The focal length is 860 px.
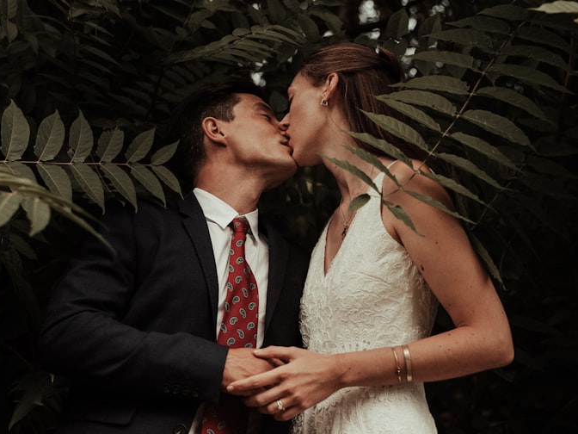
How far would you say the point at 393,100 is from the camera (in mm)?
1855

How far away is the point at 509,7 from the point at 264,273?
909 millimetres

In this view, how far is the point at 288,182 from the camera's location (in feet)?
9.97

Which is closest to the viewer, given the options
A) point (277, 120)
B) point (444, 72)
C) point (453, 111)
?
point (453, 111)

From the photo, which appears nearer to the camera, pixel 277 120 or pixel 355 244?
pixel 355 244

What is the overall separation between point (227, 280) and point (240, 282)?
1.3 inches

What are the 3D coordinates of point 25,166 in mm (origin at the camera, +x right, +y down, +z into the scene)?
(-584, -111, 1892)

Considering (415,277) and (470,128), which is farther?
(470,128)

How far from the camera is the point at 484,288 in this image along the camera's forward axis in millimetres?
1919

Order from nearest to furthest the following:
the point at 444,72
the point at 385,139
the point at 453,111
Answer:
the point at 453,111 → the point at 385,139 → the point at 444,72

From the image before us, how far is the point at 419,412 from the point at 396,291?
0.93 ft

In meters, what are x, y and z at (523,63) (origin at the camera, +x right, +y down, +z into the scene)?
(0.74, -0.48, 2.70)

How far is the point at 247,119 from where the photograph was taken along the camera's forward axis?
8.05 feet

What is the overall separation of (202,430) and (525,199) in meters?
1.11

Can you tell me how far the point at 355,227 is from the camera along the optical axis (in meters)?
2.09

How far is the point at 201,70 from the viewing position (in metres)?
2.84

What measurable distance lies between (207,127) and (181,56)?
0.86ft

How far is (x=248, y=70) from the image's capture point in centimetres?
299

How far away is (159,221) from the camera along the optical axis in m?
2.18

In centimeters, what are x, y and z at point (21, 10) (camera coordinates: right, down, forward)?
(-75, -58, 239)

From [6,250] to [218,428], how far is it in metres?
0.70

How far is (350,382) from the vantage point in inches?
75.0

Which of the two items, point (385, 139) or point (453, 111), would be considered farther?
point (385, 139)
